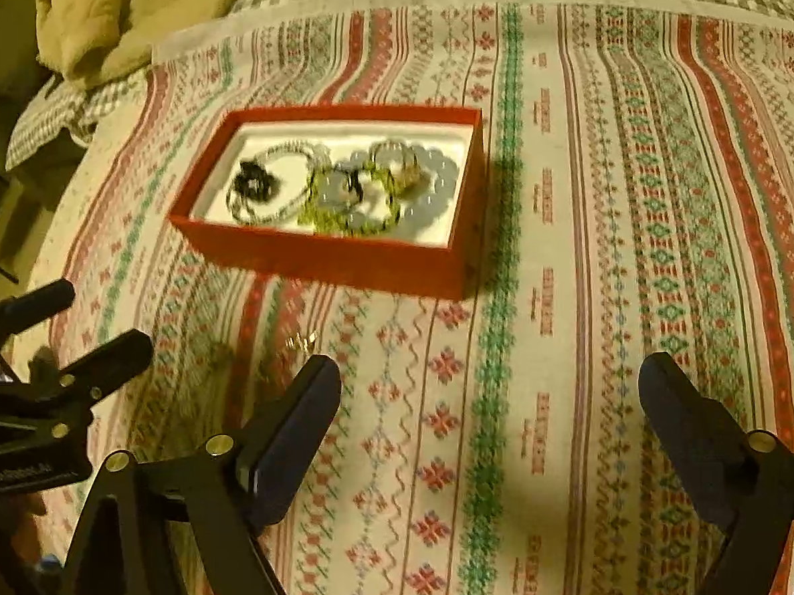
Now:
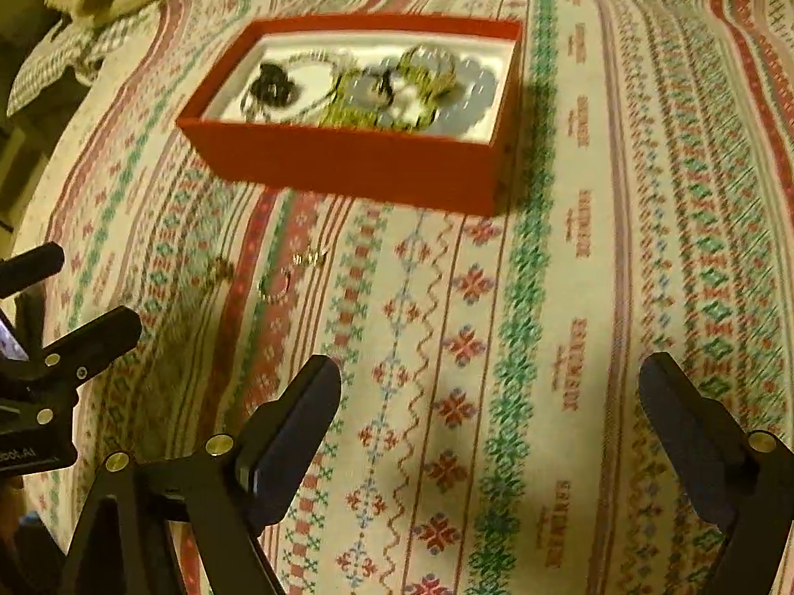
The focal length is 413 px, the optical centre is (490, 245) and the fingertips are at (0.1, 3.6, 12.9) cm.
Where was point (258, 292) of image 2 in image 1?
[257, 373]
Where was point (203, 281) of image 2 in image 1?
[207, 362]
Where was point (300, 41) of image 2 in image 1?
[277, 131]
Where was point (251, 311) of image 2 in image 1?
[253, 390]
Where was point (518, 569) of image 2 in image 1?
out of view
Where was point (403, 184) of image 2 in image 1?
[377, 276]
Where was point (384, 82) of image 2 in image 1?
[353, 180]
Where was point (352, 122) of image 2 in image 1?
[326, 223]
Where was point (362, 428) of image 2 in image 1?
[356, 494]
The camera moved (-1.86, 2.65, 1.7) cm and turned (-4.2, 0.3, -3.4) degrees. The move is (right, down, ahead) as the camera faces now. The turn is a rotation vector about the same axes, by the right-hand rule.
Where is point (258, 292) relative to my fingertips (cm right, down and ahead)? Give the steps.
Same point in image 1: (257, 373)
Lens distortion: too large to triangulate
Depth by eye ≈ 18.9 cm
Right of the camera ≈ -12.0 cm
Down from the camera ≈ 2.4 cm
From the fingertips = (right, down, depth) - fingertips = (-12.0, 2.4, 18.9) - (0.1, 3.6, 12.9) = (-12.1, -1.2, 6.0) cm
Would closing now pinch that exact spot? no
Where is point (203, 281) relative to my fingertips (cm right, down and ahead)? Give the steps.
Same point in image 1: (207, 362)
Lens distortion: too large to triangulate
Depth by eye ≈ 19.0 cm
Right of the camera ≈ -16.0 cm
Down from the camera ≈ 2.0 cm
From the fingertips = (right, down, depth) - fingertips = (-16.0, 2.0, 19.0) - (0.1, 3.6, 12.9) = (-16.1, -1.6, 6.1) cm
Would closing now pinch that exact spot? no
